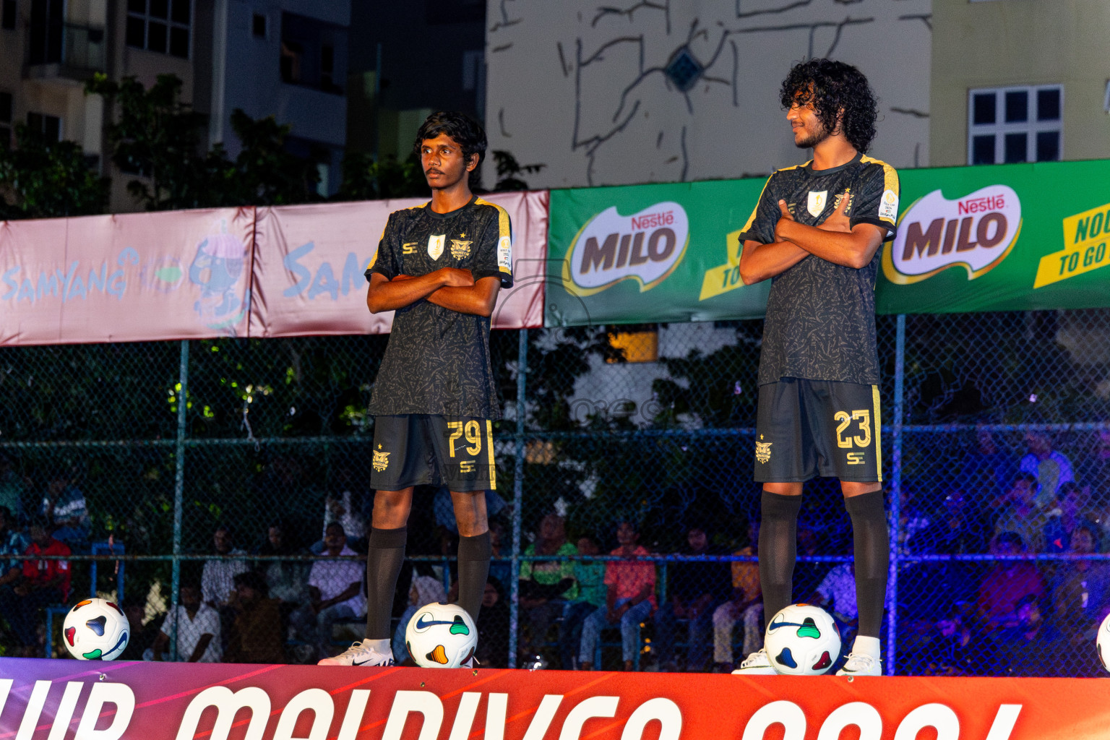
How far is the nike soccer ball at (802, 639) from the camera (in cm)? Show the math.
Edges: (764, 642), (841, 642)
Real span ≈ 21.2 cm
Span in the image = 841 - 764 = 77 px
Focal length ≈ 2650 px
Depth = focal length × real span / span in the image = 2650 × 21.2 / 77 = 729.6 cm
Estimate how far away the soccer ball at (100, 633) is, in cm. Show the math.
Edges: (62, 630), (129, 630)
Real span ≈ 22.6 cm
Span in the image = 129 - 62 = 67 px
Depth = focal length × real span / span in the image = 2650 × 22.6 / 67 = 893.9 cm
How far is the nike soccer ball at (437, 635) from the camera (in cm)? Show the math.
Edges: (405, 635), (477, 635)
Real span ≈ 22.3 cm
Span in the image = 477 - 405 = 72 px
Depth = focal length × real span / span in the image = 2650 × 22.3 / 72 = 820.8 cm
